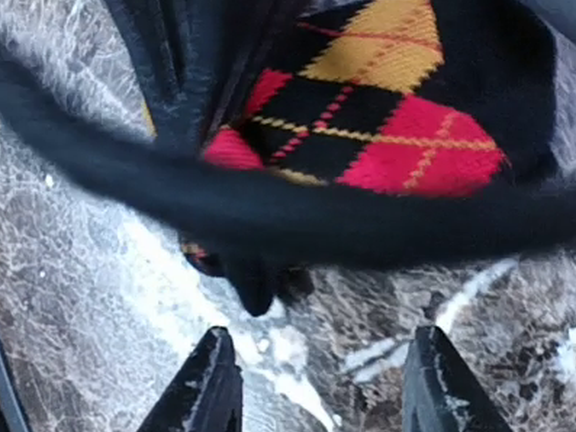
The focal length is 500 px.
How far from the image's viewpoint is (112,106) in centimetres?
17.2

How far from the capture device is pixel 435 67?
0.472 feet

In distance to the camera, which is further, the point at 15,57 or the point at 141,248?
the point at 15,57

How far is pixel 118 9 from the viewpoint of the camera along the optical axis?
122mm

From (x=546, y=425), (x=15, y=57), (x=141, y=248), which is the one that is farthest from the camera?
(x=15, y=57)

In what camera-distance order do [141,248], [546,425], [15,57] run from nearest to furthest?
[546,425] → [141,248] → [15,57]

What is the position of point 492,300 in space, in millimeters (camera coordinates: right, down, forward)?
(60, 26, 137)

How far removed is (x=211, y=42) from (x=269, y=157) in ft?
0.157

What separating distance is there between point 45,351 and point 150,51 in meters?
0.107

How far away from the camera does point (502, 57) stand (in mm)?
141

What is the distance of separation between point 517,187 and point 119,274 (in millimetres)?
129

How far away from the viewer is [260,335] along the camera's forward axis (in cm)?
14.6

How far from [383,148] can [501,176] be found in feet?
0.119

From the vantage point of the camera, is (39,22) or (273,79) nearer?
(273,79)

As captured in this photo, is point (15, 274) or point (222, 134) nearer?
point (222, 134)

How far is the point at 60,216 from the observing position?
16.5 cm

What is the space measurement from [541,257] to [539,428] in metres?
0.053

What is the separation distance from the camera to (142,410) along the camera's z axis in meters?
0.146

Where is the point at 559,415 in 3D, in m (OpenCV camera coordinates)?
(0.080, 0.062, 0.126)

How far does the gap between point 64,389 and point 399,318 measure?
112mm

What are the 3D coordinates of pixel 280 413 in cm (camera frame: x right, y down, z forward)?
(-0.3, 5.9, 14.0)

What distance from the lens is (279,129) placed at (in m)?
0.150

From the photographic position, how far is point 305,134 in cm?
14.8
